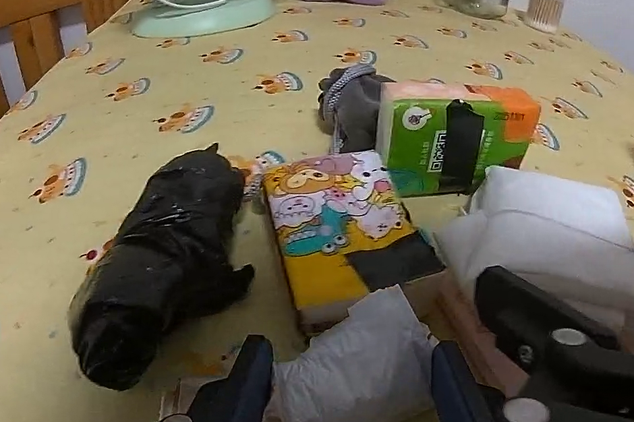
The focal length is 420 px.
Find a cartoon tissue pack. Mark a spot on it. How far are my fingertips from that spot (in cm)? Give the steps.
Where the fingertips would meet: at (348, 349), depth ≈ 13.1 cm
Cartoon tissue pack: at (344, 236), depth ≈ 14.2 cm
Forward = object depth - fingertip depth = 14.2 - 13.1 = 1.1 cm
Right of the fingertips ≈ -0.1 cm
Down from the fingertips ≈ -3.7 cm
Straight-line distance = sqrt(forward^2 + right^2 + down^2) = sqrt(1.1^2 + (-0.1)^2 + (-3.7)^2) = 3.9 cm
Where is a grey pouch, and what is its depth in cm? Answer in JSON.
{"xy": [344, 101], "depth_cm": 20.8}
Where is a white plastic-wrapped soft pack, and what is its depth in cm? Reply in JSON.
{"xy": [344, 377], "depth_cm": 11.0}
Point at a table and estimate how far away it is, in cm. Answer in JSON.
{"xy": [88, 202], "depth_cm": 18.0}
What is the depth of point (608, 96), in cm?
34.8
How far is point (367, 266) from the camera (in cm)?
13.4
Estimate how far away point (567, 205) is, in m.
0.148
